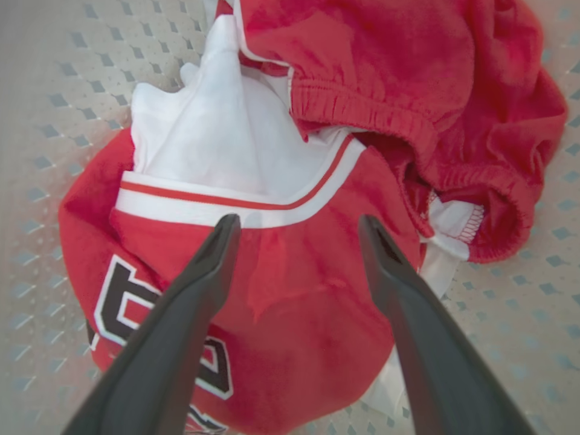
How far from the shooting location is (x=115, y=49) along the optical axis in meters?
0.129

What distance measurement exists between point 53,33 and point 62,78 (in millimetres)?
16

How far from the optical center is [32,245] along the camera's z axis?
116mm

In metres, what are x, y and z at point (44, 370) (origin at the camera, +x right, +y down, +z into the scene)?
(-0.103, 0.064, 0.121)

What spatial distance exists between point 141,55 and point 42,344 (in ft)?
0.457

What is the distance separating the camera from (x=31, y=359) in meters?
0.116

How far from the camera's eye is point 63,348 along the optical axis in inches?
5.12

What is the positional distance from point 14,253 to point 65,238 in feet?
0.059

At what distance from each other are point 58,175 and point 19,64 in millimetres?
43

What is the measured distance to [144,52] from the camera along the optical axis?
145 mm

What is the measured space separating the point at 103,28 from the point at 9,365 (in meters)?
0.140

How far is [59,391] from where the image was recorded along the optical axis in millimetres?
126

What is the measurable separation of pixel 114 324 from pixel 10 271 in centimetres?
4.4

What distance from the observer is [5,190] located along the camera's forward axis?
0.102 metres

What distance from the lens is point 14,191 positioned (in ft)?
0.346

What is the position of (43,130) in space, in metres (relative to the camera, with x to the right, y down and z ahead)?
(-0.095, -0.034, 0.111)

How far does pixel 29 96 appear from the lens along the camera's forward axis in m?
0.102

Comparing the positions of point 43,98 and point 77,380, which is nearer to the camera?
point 43,98

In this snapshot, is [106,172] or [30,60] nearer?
[30,60]

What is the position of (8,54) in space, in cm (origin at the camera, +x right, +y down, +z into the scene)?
(-9.3, -5.4, 9.1)
